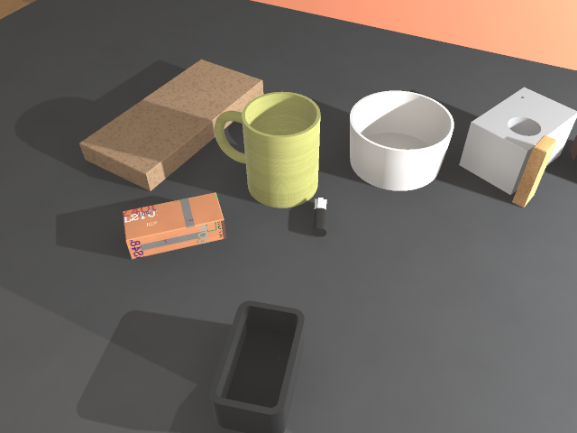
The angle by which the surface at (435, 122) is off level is 86 deg.
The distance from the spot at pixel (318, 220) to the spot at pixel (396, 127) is 17.3 cm.
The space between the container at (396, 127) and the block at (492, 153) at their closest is 1.6 cm.
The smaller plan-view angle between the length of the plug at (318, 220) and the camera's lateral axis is 86 deg.
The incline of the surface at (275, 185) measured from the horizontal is 90 deg.
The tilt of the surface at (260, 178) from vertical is 0 deg.
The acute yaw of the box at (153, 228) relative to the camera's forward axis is 74 deg.
